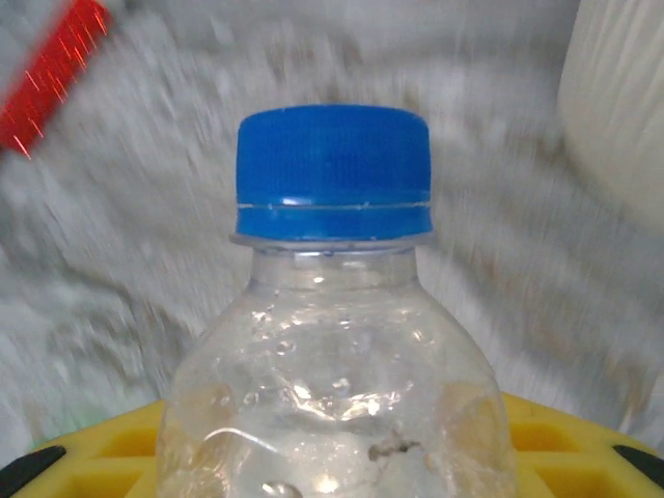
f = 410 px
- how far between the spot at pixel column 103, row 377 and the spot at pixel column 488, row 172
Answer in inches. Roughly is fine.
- I get 13 in.
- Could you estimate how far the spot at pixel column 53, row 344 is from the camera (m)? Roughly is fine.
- It's roughly 0.33 m from the lens.
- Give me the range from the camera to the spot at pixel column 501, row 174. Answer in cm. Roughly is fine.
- Looks like 28 cm.
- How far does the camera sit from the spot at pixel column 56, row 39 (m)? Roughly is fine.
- About 0.41 m.
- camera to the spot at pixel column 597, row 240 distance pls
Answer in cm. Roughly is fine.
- 25 cm from the camera.
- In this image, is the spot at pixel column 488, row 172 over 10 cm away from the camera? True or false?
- True
